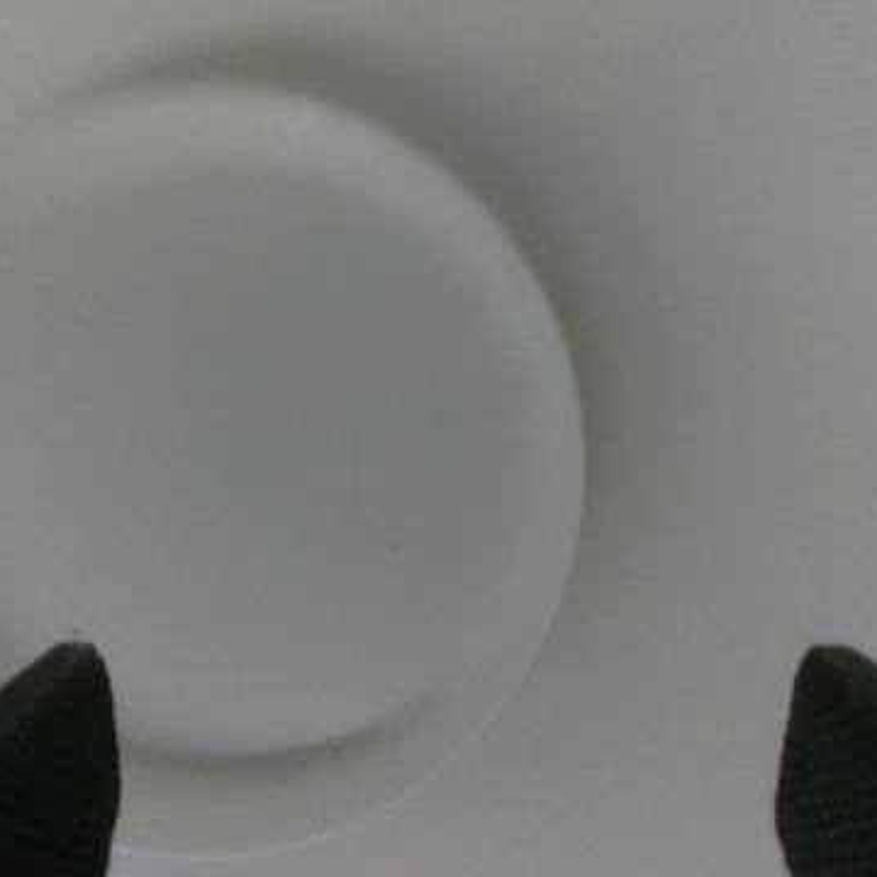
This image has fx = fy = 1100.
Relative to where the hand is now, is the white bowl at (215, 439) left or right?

left

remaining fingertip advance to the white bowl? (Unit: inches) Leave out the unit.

6.3

